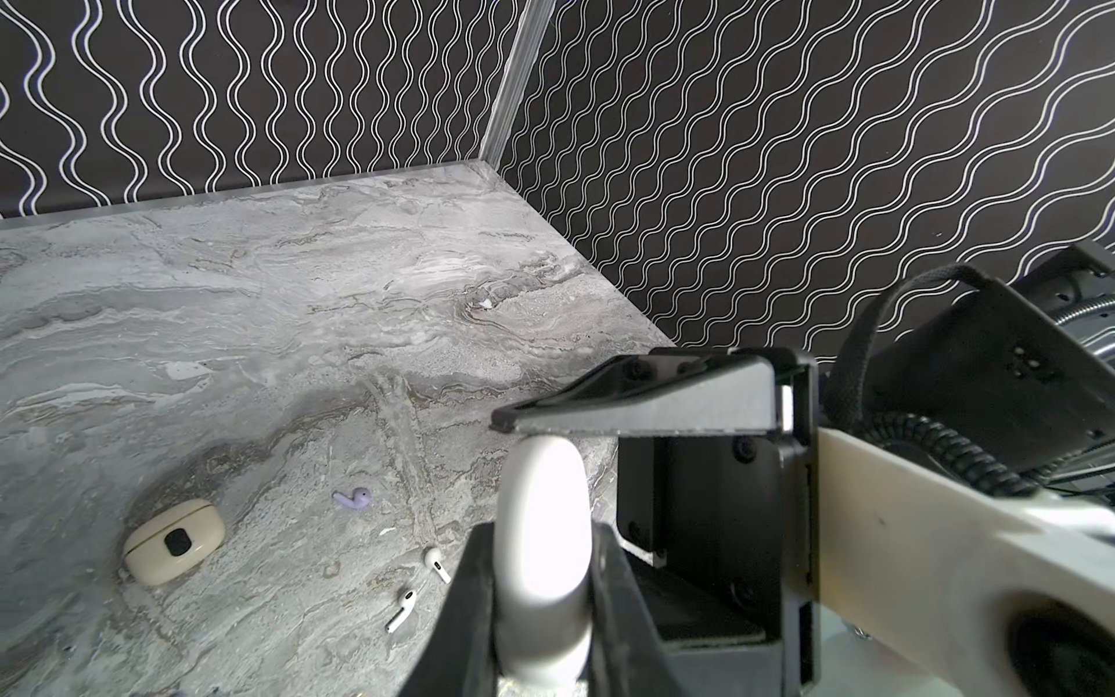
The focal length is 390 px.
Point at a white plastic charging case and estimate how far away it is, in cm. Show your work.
Position in the image: (168, 545)
Edges: (157, 515), (189, 568)
Apparent span = sqrt((189 - 157)**2 + (568 - 515)**2) = 62 px
Actual span ~ 4.5 cm
Distance from the camera = focal length * actual span / apparent span = 390 * 4.5 / 62 = 28.3 cm
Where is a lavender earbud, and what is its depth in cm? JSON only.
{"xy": [362, 497], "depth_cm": 37.6}
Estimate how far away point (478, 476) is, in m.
0.447
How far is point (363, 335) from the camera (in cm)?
49.2
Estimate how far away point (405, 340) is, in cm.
51.3
